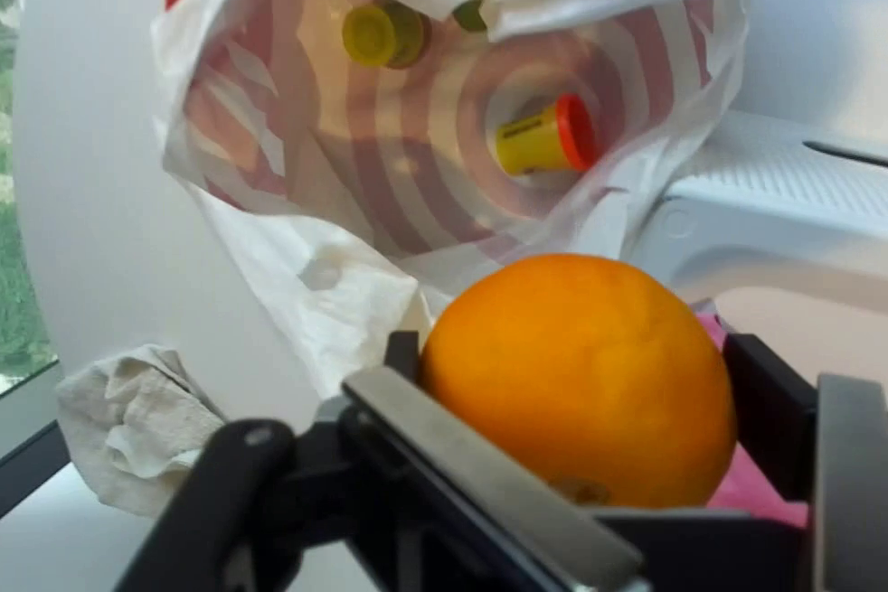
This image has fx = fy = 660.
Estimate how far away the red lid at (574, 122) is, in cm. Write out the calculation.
Physical span ≈ 5.1 cm
Endpoints: (568, 94), (584, 170)
Span in pixels = √((584 - 568)² + (170 - 94)²) = 78 px
Distance from the camera = focal length × physical span / span in pixels = 660 × 5.1 / 78 = 43.2 cm
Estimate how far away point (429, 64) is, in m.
0.489
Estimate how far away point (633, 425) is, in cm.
12.6
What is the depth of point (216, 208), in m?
0.341
